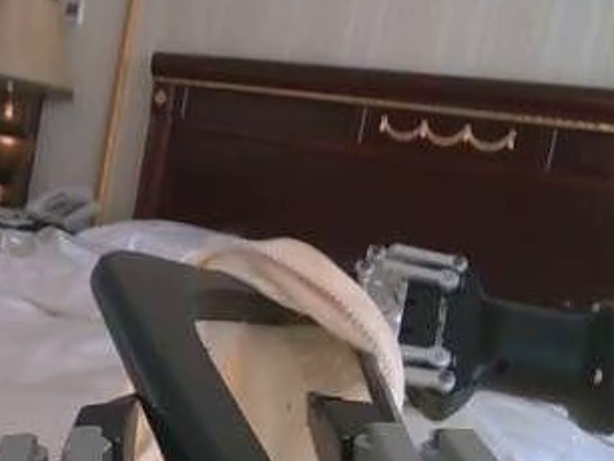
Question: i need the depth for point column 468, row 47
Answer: It's roughly 208 centimeters from the lens.

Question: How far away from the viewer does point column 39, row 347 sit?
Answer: Estimated at 98 centimeters.

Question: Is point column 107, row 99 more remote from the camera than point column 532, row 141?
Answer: Yes.

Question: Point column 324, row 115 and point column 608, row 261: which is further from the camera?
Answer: Farther: point column 324, row 115

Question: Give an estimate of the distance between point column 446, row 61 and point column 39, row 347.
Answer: ~144 centimeters

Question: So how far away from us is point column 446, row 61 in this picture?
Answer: That's 210 centimeters.

